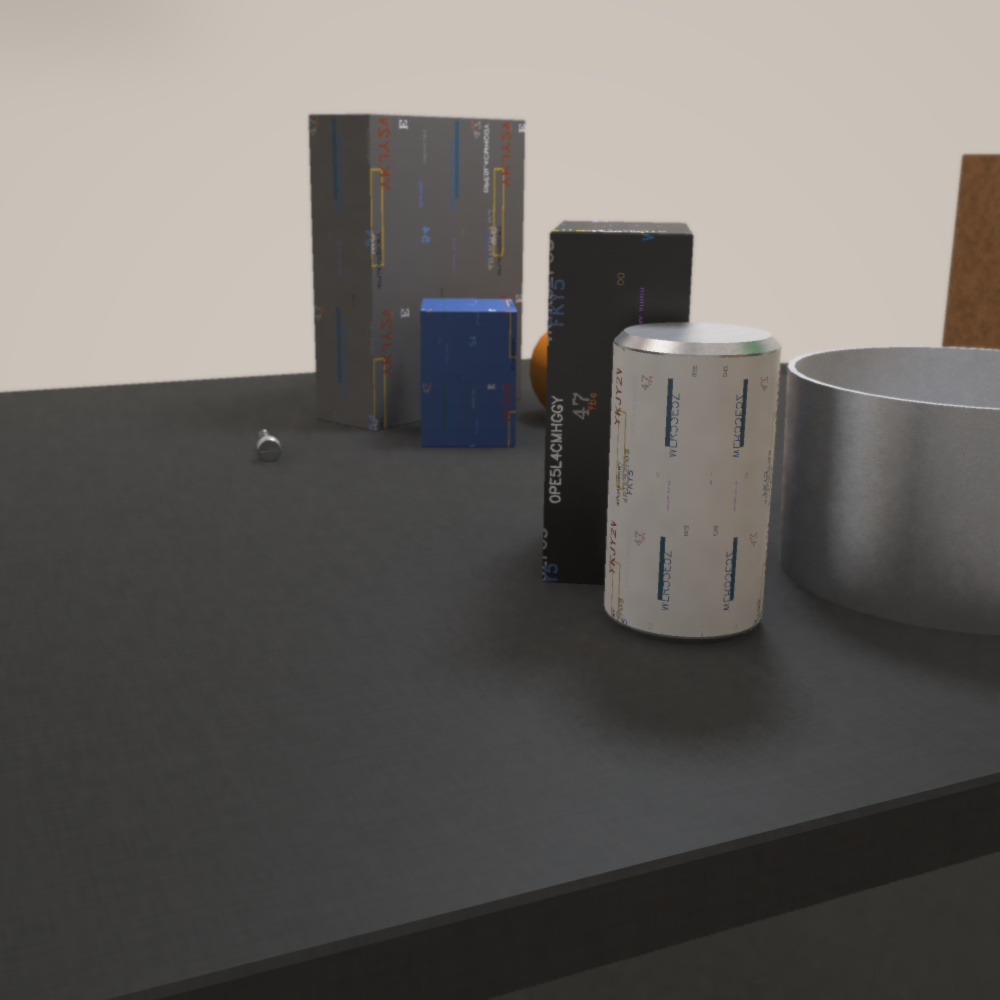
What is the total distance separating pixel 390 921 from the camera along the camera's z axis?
322mm

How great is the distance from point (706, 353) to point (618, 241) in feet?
0.283

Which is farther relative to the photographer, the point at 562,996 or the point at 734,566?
the point at 562,996

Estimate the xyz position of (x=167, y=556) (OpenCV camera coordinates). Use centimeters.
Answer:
(-16.1, 2.7, 60.6)

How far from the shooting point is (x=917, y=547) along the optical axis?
1.706ft

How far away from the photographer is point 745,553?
0.497m

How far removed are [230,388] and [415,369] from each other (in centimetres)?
20.7

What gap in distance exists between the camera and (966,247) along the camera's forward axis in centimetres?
350.8

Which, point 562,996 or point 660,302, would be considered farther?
point 562,996

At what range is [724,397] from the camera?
1.556ft

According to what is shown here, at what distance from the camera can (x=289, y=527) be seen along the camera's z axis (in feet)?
2.147

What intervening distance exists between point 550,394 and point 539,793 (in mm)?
214

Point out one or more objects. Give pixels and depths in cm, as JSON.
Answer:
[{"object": "can", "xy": [690, 479], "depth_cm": 48.3}]

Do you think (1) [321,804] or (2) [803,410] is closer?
(1) [321,804]

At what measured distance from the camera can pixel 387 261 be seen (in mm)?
857

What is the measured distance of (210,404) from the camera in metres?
0.963

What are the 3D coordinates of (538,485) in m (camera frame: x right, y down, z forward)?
(0.023, -0.009, 0.742)
